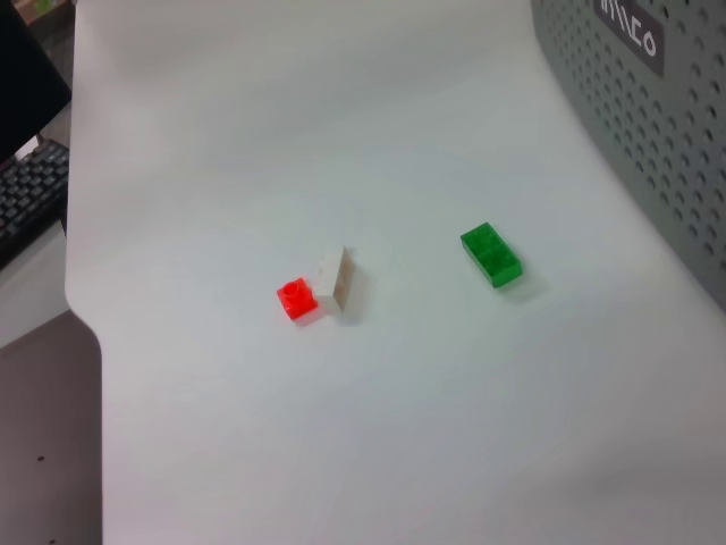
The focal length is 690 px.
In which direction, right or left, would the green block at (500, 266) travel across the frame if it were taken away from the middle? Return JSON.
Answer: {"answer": "right"}
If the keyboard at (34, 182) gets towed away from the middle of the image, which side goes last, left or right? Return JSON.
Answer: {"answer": "right"}
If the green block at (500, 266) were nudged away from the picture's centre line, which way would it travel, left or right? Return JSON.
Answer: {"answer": "right"}
